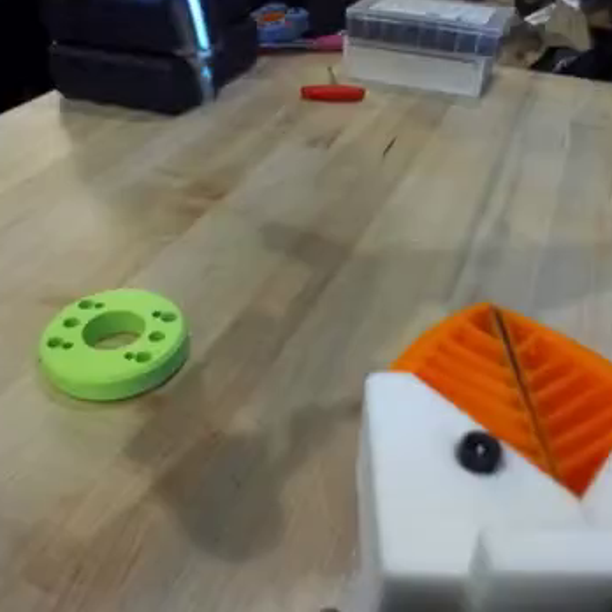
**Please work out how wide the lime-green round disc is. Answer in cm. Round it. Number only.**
9

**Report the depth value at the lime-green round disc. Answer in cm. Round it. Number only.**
37

